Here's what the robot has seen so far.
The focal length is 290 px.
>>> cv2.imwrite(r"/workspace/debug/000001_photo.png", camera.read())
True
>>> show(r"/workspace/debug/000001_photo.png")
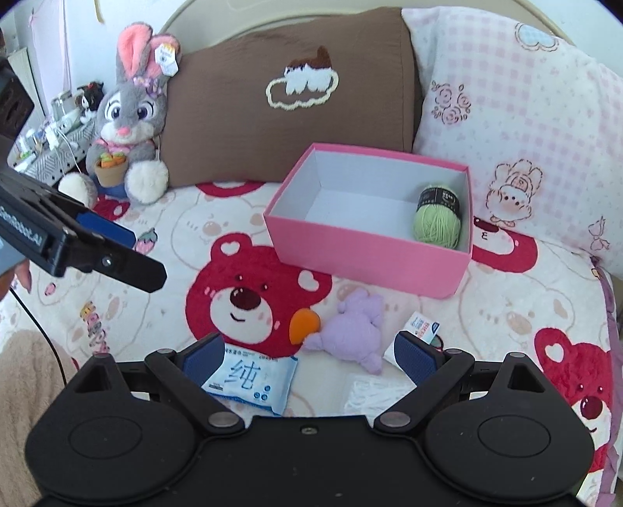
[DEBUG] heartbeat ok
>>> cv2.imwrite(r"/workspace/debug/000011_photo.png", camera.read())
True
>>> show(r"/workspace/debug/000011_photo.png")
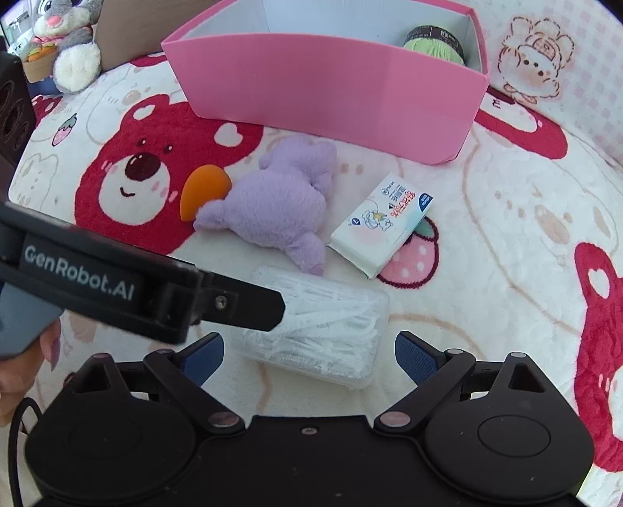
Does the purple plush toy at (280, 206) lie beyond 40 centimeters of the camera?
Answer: no
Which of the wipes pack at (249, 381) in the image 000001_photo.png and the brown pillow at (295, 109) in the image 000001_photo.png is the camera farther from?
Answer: It's the brown pillow.
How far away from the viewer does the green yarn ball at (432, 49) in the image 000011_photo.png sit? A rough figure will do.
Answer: Somewhere near 20 centimeters.
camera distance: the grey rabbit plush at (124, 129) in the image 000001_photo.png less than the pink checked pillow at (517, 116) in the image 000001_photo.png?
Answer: no
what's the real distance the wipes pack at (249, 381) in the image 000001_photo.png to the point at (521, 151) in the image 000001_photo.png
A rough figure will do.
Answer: My estimate is 55 centimeters.
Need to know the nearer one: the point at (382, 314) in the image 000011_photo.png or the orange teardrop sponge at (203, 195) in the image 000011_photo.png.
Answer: The point at (382, 314) in the image 000011_photo.png is nearer.
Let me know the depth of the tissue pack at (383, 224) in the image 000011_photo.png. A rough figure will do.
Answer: It's about 20 centimeters away.
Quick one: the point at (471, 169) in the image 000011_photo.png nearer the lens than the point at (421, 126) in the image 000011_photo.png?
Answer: no
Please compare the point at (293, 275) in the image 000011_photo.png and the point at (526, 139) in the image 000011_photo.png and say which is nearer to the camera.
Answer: The point at (293, 275) in the image 000011_photo.png, I think.
